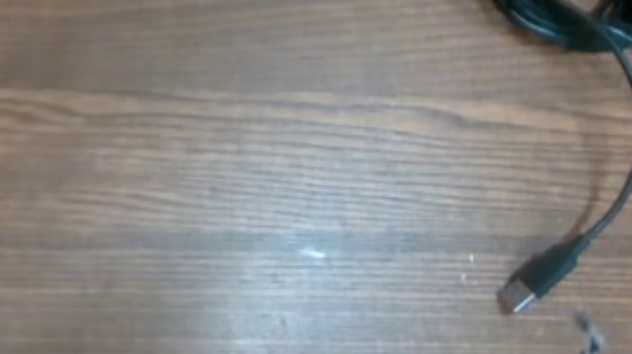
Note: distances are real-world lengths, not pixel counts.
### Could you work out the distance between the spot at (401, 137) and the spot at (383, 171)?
2.1 cm

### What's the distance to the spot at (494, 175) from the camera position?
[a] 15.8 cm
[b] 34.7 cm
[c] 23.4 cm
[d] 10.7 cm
b

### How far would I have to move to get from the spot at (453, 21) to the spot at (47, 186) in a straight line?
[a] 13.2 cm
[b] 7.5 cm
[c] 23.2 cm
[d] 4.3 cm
c

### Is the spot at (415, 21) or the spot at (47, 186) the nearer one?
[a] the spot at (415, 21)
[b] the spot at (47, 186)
b

